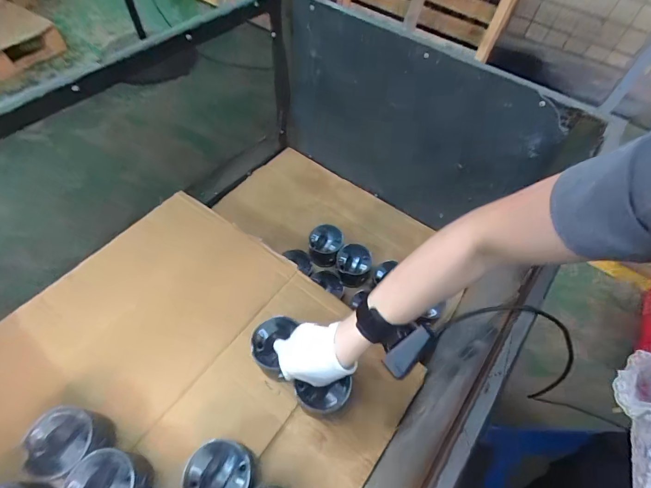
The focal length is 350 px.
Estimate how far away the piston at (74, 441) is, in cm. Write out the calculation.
Edge pixels: (25, 471), (109, 419)
True span ≈ 14.5 cm
Span in the image = √((109 − 25)² + (471 − 419)²) = 99 px
Distance from the camera = focal length × true span ÷ span in the image = 350 × 14.5 ÷ 99 = 51.3 cm
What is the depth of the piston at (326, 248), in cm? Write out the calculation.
Edge pixels: (325, 224), (325, 267)
True span ≈ 11.4 cm
Span in the image = 267 − 224 = 43 px
Distance from the camera = focal length × true span ÷ span in the image = 350 × 11.4 ÷ 43 = 92.8 cm
